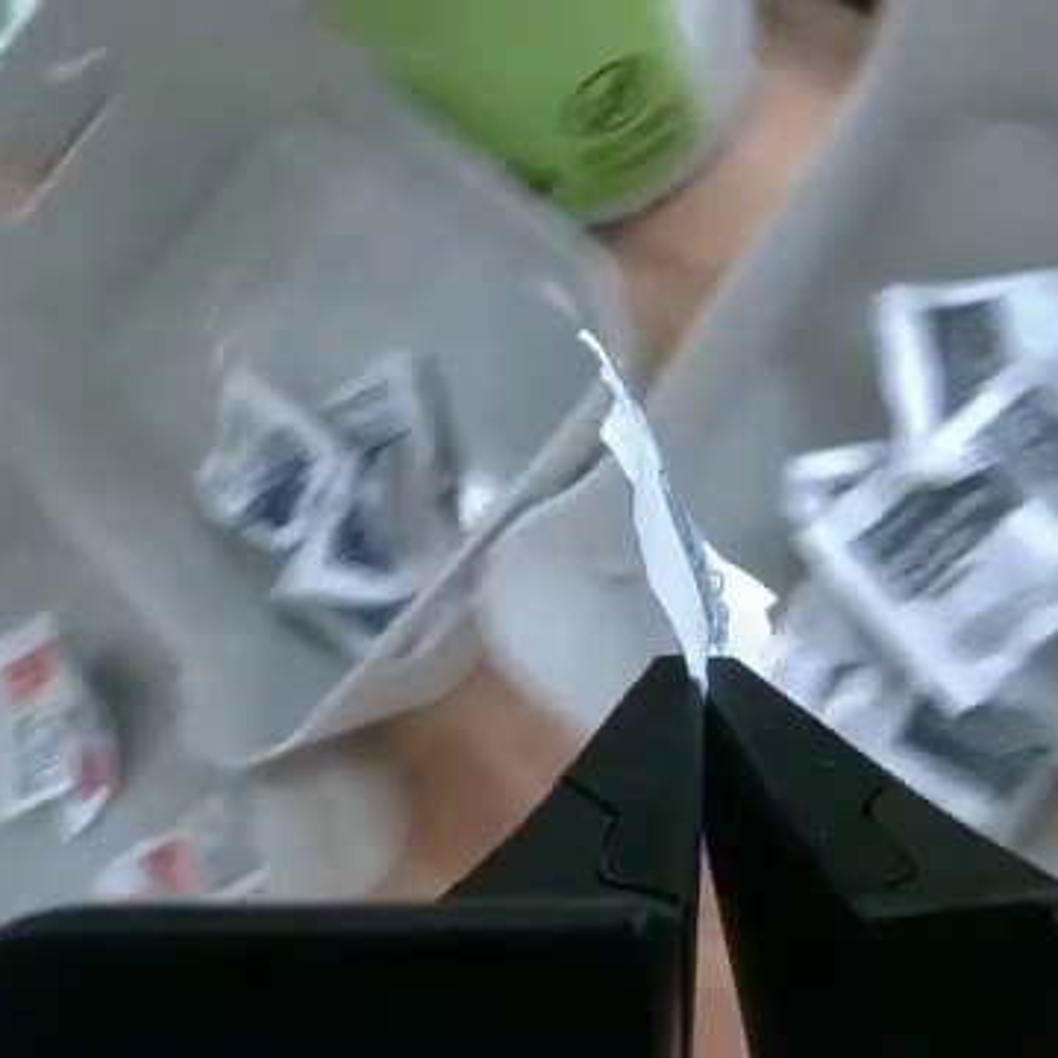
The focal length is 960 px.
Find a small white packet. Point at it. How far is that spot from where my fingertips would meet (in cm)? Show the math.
Where the fingertips would meet: at (709, 688), depth ~ 10.9 cm
Small white packet: at (962, 571), depth ~ 22.2 cm
Ahead = object depth - fingertip depth = 22.2 - 10.9 = 11.3 cm
Right of the fingertips ~ 7.0 cm
Down from the fingertips ~ -0.8 cm
Total distance = sqrt(ahead**2 + right**2 + down**2) = sqrt(11.3**2 + 7.0**2 + (-0.8)**2) = 13.3 cm
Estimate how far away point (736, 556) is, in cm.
26.0
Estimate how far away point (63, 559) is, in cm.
31.8
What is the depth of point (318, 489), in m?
0.280
